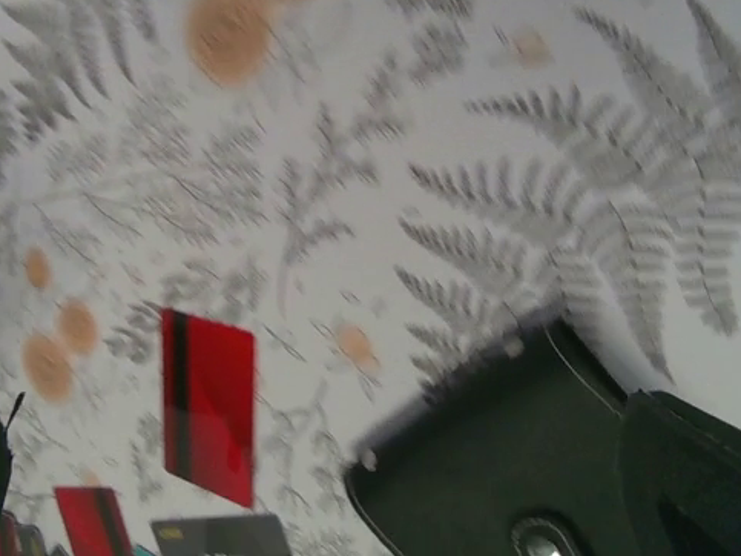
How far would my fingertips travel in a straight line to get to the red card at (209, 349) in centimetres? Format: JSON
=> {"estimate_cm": 20.2}
